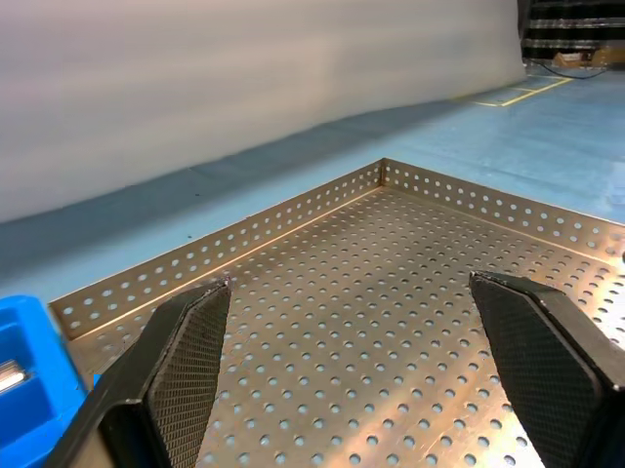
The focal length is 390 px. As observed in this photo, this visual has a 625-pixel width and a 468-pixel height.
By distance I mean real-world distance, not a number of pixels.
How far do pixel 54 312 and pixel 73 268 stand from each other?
0.135m

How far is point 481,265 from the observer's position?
0.373m

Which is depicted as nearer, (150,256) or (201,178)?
(150,256)

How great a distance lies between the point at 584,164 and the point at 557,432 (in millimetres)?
690

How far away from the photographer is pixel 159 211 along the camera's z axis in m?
0.527

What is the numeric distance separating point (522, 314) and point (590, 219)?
1.162 feet

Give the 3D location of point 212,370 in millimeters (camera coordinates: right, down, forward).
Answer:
(-23, 32, 89)

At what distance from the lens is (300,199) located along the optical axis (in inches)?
17.29

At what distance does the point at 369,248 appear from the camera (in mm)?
405

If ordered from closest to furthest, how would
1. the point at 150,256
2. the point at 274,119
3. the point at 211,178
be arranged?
1. the point at 150,256
2. the point at 211,178
3. the point at 274,119

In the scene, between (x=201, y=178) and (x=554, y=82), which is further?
(x=554, y=82)

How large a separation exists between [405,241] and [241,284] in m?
0.179

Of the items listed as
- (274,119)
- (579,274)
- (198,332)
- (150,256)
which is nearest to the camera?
(198,332)

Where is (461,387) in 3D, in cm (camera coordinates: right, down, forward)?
(10.1, 10.3, 25.8)

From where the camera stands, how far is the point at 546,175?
0.575 metres

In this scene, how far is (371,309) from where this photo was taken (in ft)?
1.069

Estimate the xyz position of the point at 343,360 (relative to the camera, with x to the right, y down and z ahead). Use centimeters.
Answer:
(2.3, 9.2, 28.1)

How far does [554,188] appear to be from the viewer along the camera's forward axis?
0.537 meters

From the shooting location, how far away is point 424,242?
1.353 feet

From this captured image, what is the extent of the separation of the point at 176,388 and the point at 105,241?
1.503ft

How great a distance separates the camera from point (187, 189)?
58.3 cm

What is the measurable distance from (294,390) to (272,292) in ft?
0.355

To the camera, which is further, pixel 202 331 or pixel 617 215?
pixel 617 215
